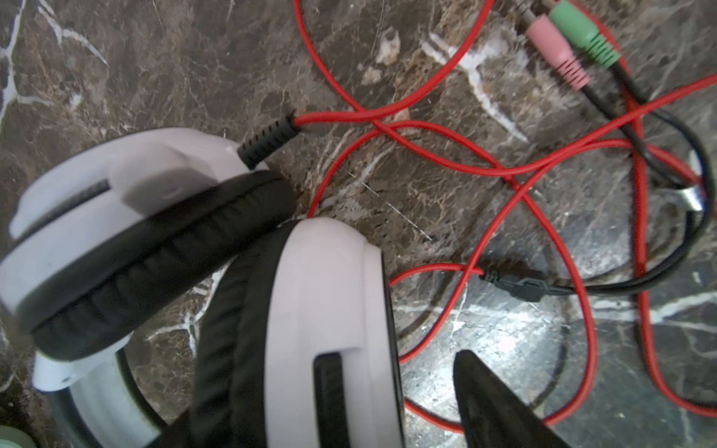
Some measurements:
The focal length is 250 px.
To tow the green plug at column 573, row 24 closer to the centre of the photo, which side of it should the rope be tied to, right or left?

Left

Would turning the camera right swing it toward or away from the green plug at column 573, row 24?

Toward

